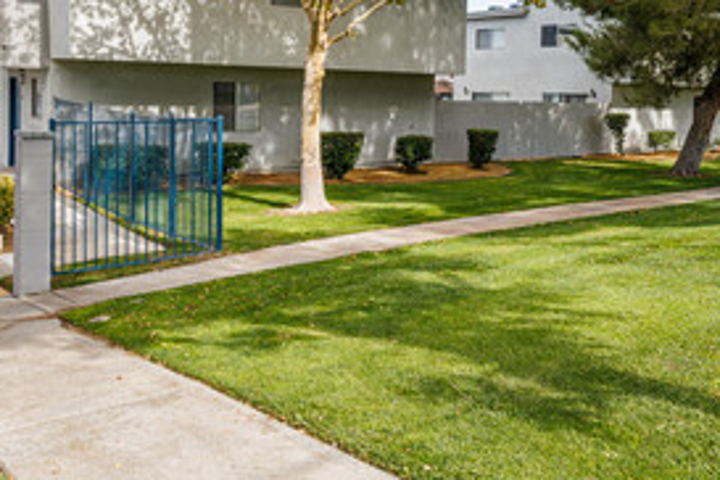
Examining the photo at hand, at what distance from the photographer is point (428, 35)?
71.4 feet

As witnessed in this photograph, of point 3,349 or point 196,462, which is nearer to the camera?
point 196,462

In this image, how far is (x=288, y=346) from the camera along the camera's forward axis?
22.6ft

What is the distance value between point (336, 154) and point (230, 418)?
14425 mm

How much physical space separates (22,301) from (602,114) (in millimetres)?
23750

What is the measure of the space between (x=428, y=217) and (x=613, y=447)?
31.3 ft

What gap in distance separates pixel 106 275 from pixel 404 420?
20.0 feet

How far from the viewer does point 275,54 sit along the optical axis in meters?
19.8

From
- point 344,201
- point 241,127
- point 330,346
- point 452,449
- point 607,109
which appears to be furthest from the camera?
point 607,109

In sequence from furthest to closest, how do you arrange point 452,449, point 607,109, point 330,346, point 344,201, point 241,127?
point 607,109
point 241,127
point 344,201
point 330,346
point 452,449

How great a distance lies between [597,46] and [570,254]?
10779 mm

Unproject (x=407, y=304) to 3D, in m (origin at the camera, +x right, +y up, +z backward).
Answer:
(0.52, -0.62, -7.99)

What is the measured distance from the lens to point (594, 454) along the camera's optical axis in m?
4.50

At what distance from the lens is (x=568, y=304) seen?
766 centimetres

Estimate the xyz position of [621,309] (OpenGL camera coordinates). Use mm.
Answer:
(2517, -663, -7382)

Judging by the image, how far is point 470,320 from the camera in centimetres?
732

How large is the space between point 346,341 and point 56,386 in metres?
2.17

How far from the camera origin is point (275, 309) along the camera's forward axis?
319 inches

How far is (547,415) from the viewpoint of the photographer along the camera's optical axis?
5076 mm

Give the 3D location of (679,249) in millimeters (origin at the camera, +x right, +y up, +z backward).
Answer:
(4257, -128, -10053)

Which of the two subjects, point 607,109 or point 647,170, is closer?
point 647,170

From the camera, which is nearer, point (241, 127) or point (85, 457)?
point (85, 457)

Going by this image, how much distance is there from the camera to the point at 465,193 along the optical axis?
17246 mm
